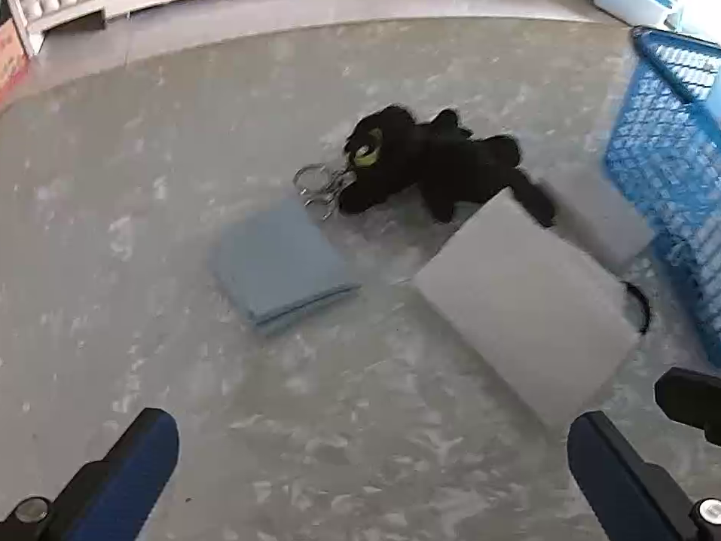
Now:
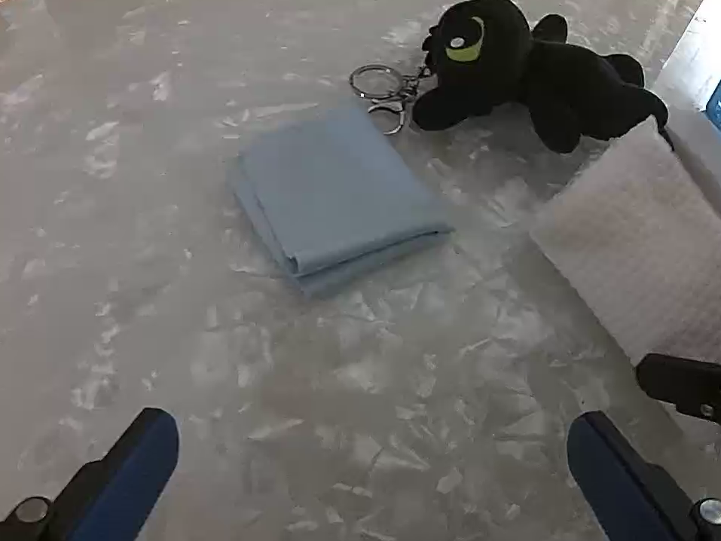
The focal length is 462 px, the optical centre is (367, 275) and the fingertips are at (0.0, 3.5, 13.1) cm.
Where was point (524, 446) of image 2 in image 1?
[414, 431]
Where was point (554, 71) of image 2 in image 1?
[435, 163]
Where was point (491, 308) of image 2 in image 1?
[389, 338]
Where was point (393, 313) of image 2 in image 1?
[320, 345]
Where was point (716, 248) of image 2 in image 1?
[562, 284]
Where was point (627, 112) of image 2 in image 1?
[491, 186]
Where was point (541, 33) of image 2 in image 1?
[437, 126]
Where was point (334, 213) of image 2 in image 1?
[280, 281]
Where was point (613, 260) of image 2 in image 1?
[472, 300]
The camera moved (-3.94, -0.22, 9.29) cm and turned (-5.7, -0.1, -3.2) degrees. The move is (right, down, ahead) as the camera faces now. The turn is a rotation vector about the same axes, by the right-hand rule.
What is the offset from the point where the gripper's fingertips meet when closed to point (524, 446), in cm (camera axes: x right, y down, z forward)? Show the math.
Match in image 1: (414, 431)
Lens distortion: too large to triangulate
Depth by eye: about 16.1 cm
Right of the camera: about 6.0 cm
Down from the camera: about 6.5 cm
From the fingertips = (right, down, depth) - fingertips = (6.0, 6.5, 16.1) - (0.0, 3.5, 13.1) = (6.0, 3.0, 3.0) cm
Would the fingertips close on that exact spot? no
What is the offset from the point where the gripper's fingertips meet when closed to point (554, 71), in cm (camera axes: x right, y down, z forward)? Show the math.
Match in image 1: (435, 163)
Lens distortion: too large to triangulate
Depth by eye: about 19.5 cm
Right of the camera: about 9.1 cm
Down from the camera: about -9.9 cm
From the fingertips = (right, down, depth) - fingertips = (9.1, -9.9, 19.5) - (0.0, 3.5, 13.1) = (9.1, -13.4, 6.4) cm
Would the fingertips close on that exact spot? no
